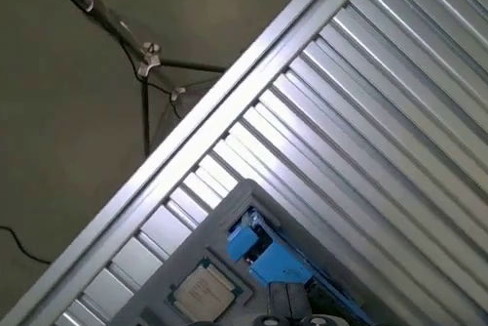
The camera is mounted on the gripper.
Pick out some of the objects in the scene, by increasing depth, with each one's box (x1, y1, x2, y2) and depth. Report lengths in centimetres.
1. blue plastic part: [227, 225, 258, 263]; 18.4 cm
2. blue plastic part: [250, 242, 312, 285]; 18.7 cm

